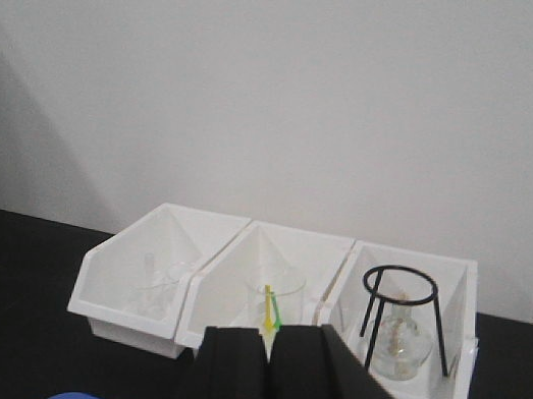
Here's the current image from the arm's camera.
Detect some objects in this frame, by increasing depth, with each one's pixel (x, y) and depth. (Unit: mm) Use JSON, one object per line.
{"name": "glass flask", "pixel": [401, 346], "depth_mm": 577}
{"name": "white plastic object", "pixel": [217, 295], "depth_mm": 636}
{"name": "white plastic bin", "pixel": [131, 287], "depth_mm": 715}
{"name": "clear beaker", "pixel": [153, 299], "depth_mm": 727}

